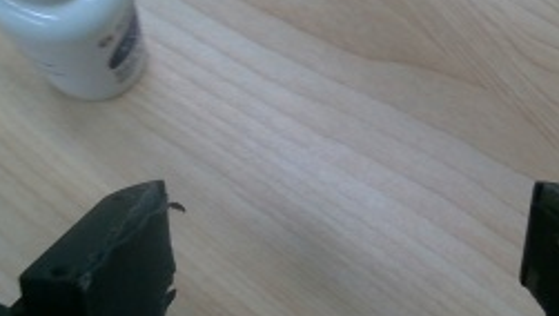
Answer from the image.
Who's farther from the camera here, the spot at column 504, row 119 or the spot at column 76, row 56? the spot at column 504, row 119
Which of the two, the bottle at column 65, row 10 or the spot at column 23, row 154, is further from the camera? the spot at column 23, row 154
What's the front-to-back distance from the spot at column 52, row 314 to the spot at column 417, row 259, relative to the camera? 0.096 metres
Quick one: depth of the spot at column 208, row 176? 0.153 metres
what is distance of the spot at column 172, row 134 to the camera 0.153 metres
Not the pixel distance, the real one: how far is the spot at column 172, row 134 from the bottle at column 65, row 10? 0.058 metres
